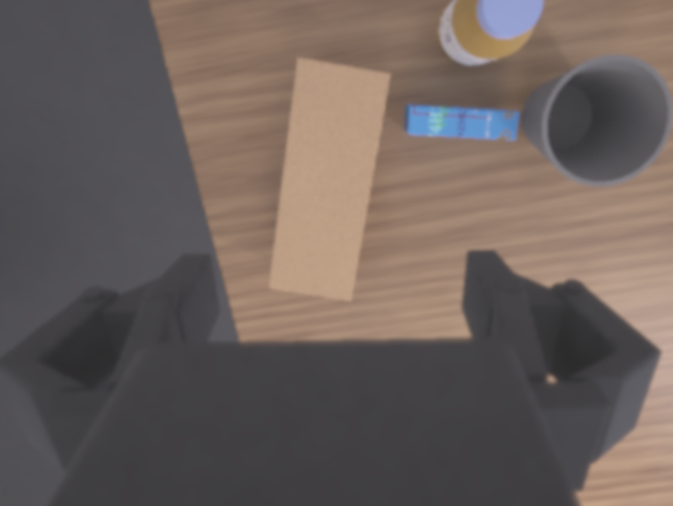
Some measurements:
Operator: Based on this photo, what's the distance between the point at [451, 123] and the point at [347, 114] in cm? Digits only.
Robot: 6.9
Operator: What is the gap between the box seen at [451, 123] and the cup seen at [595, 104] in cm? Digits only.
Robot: 0.9
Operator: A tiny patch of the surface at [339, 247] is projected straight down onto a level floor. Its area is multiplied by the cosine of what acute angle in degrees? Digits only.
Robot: 0
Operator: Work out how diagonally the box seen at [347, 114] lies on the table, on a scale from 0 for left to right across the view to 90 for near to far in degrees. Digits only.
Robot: 81
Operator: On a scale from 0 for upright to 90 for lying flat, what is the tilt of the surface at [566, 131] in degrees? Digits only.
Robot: 90
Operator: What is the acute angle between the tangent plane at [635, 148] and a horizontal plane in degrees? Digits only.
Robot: 81
